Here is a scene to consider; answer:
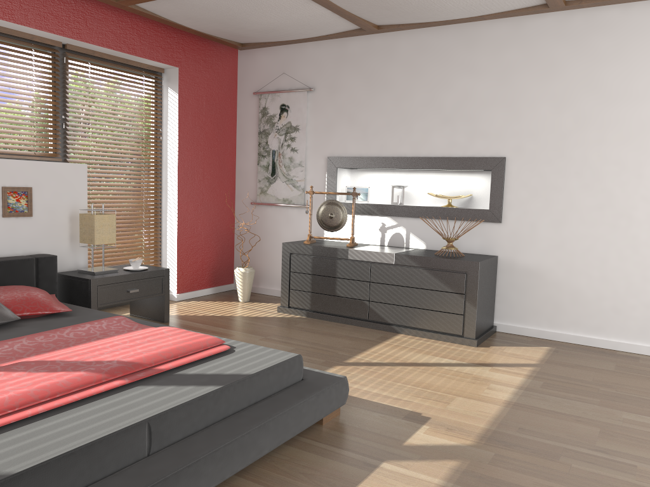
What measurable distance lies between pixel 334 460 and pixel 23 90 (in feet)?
11.4

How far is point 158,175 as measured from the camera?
510 cm

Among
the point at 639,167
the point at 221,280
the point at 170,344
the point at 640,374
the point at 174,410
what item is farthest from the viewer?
the point at 221,280

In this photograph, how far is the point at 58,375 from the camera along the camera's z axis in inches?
81.9

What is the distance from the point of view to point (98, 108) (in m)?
4.55

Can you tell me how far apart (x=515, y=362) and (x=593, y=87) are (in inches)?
79.9

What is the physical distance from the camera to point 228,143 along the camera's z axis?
5.63 m

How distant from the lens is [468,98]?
4.47m

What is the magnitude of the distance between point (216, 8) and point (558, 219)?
2.93m

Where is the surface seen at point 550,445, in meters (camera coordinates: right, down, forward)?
(0.98, 0.88, 2.46)

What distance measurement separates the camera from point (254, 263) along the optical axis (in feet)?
18.7

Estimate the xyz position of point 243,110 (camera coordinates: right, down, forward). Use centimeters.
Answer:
(-82, -133, 565)

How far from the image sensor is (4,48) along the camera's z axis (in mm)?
3868

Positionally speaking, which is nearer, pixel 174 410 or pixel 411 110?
pixel 174 410

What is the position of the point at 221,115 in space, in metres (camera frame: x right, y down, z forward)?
(-1.01, -1.26, 5.51)

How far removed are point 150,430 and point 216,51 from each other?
14.2ft

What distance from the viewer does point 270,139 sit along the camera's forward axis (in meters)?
5.48

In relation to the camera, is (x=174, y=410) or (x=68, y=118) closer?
(x=174, y=410)

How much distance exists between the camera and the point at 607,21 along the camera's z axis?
12.9 feet

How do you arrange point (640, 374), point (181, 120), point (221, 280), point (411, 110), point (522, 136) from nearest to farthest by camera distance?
point (640, 374)
point (522, 136)
point (411, 110)
point (181, 120)
point (221, 280)

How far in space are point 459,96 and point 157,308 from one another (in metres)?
2.92

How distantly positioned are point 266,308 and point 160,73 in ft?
7.63

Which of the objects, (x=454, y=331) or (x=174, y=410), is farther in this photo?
(x=454, y=331)
